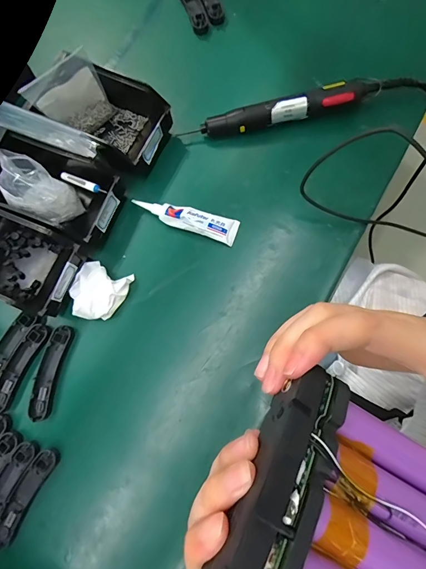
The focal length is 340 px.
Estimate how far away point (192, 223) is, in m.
0.47
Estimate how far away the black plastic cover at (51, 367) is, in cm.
44.8
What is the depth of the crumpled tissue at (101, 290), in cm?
45.9
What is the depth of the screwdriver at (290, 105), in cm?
49.2
